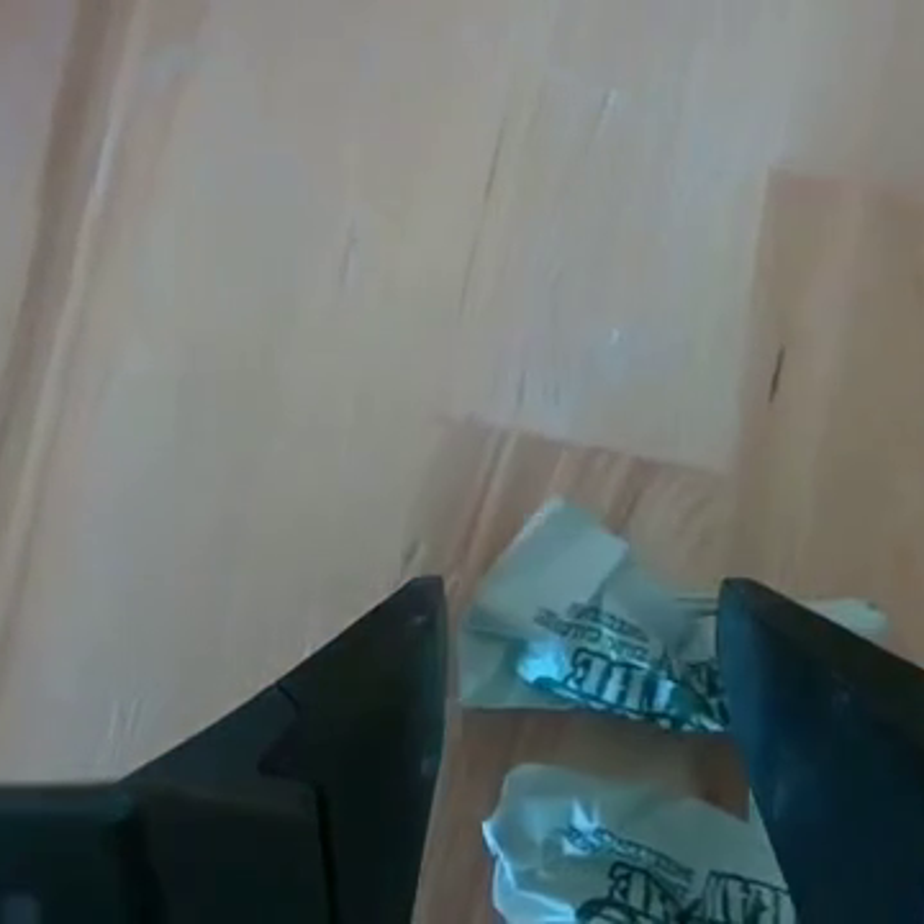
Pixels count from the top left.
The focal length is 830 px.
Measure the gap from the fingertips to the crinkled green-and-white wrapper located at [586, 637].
0.4 centimeters
